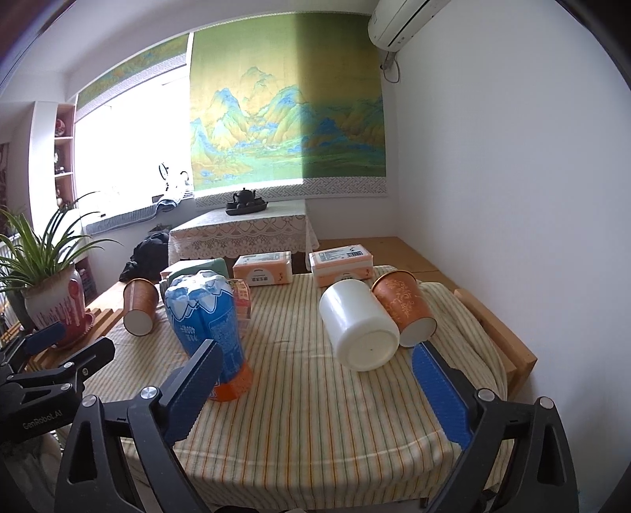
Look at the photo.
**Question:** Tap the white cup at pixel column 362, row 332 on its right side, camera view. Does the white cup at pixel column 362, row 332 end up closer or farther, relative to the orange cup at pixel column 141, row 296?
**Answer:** closer

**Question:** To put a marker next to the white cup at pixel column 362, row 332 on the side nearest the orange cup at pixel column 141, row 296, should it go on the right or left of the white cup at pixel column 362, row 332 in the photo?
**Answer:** left

